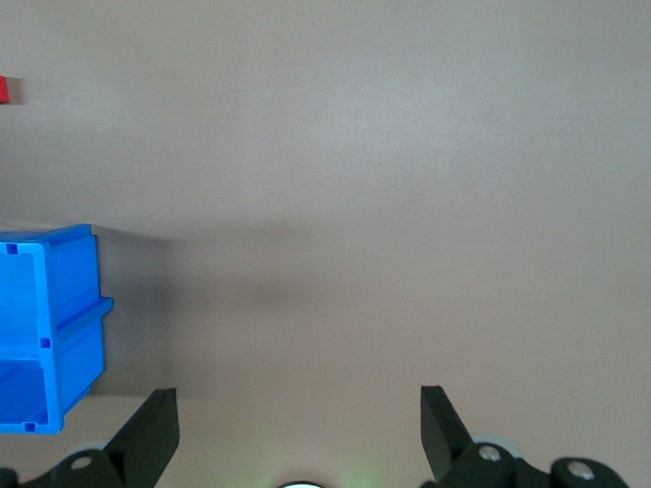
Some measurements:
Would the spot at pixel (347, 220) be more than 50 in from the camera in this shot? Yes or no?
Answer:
no
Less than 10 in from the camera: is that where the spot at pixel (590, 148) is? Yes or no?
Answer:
no
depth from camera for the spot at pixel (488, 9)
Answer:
22.2 in
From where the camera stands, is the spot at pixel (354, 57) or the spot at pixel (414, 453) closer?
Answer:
the spot at pixel (354, 57)
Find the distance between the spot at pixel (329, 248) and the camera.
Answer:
24.7 in
